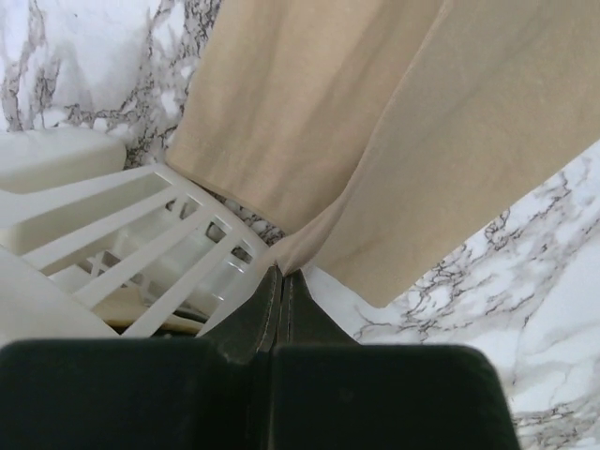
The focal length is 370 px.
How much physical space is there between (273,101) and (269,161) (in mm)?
35

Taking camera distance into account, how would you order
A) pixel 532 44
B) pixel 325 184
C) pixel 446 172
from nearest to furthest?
1. pixel 532 44
2. pixel 446 172
3. pixel 325 184

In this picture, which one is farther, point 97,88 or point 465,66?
point 97,88

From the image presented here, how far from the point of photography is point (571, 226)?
191 mm

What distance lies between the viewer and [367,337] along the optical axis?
264 mm

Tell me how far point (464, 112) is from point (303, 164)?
90mm

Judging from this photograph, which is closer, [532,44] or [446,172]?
[532,44]

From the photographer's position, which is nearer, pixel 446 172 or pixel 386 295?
pixel 446 172

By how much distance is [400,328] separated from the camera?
9.89 inches

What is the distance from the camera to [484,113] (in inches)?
7.18

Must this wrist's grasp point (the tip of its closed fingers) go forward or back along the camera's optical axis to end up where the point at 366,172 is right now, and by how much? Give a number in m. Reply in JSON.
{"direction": "forward", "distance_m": 0.061}

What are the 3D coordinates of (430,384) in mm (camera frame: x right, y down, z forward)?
(11, 13, 31)

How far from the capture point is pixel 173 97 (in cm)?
22.3

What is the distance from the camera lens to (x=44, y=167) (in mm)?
180

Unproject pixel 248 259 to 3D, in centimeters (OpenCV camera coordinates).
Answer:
(-3.6, 2.0, 24.7)

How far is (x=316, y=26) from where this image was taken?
183 millimetres

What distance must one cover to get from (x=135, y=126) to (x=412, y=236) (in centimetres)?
19.1

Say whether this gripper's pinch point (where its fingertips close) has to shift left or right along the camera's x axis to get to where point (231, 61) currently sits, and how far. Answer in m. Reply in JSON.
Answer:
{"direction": "left", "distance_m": 0.032}

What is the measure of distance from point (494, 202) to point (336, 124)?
0.096 metres

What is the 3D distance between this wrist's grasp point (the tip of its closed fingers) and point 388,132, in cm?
10.0

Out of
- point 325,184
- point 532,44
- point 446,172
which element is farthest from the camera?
point 325,184

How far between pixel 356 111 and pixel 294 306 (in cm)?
13.4

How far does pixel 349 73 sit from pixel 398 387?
18.6 cm

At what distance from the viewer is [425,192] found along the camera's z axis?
207 millimetres

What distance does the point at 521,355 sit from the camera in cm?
23.4

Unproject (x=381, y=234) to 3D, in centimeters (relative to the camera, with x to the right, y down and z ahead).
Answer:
(4.8, 0.3, 22.6)

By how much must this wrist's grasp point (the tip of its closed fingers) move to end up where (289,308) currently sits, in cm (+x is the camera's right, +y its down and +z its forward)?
(0.3, 0.3, -5.1)
